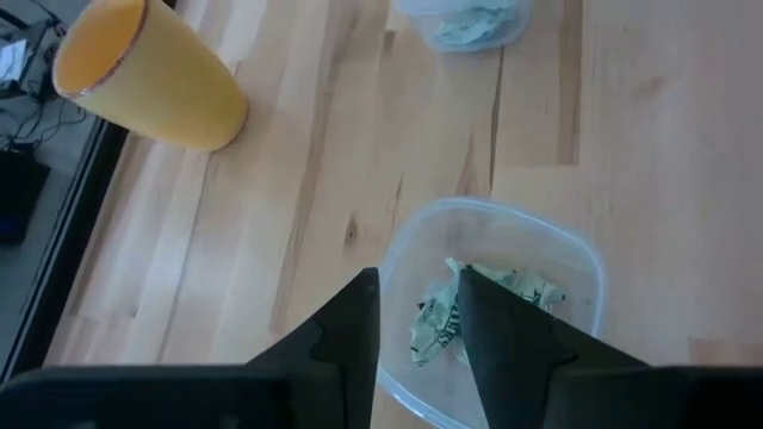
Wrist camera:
1. If this photo is mirrored horizontally, which side of the orange plastic cup will the pale green packet near (435, 329) be on, right or left?
left
2. Zoomed in at the bottom of this image and scrolling up, which of the pale green packet near (435, 329) or the orange plastic cup comes into view first?
the pale green packet
3. Counting objects from the left edge of the photo, would the orange plastic cup be counted before the pale green packet near (435, 329)?
yes
